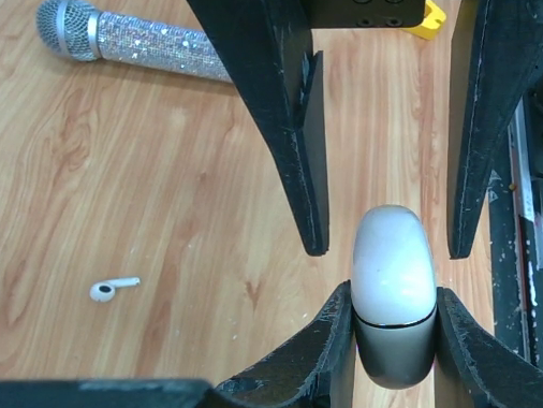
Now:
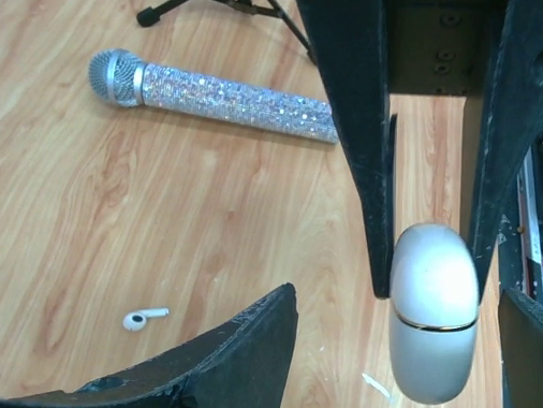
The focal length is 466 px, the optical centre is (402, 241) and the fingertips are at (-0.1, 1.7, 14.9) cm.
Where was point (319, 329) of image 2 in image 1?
[301, 294]
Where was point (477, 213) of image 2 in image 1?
[465, 164]
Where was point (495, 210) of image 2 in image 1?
[485, 162]
